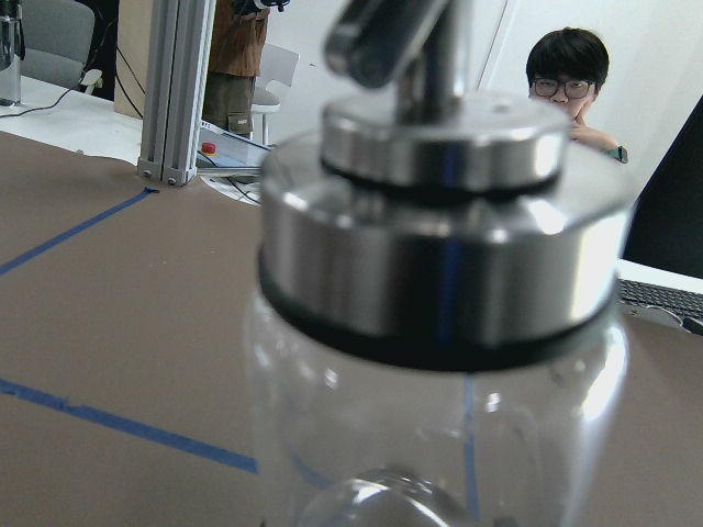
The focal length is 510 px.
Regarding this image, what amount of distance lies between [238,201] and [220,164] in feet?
1.20

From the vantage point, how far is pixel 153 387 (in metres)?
0.34

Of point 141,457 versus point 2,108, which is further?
point 2,108

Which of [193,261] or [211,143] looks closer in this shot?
[193,261]

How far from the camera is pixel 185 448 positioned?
300mm

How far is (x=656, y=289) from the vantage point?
1.02 meters

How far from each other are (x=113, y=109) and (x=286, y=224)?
44.61 inches

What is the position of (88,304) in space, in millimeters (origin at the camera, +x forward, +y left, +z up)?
(397, 207, -34)

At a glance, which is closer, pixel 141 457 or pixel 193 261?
pixel 141 457

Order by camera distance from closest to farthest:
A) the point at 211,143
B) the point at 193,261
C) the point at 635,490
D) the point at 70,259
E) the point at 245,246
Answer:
1. the point at 635,490
2. the point at 70,259
3. the point at 193,261
4. the point at 245,246
5. the point at 211,143

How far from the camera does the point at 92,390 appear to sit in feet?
1.05

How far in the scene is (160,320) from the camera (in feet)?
1.32

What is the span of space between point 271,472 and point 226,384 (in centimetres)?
8.6

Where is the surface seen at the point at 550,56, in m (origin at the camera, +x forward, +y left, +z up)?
(1.276, -0.498, 0.517)

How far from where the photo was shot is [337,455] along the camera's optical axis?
26.8cm

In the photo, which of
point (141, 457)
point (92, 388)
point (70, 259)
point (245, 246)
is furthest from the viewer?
point (245, 246)

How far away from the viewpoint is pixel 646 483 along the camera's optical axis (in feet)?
1.23

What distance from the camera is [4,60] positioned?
106.2 centimetres

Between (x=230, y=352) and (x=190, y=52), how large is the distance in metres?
0.37

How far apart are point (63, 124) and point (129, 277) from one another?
2.714 ft

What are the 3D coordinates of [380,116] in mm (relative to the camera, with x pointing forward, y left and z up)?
(392, -21, 112)

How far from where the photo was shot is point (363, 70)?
0.28 meters

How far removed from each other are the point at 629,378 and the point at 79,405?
1.599 feet
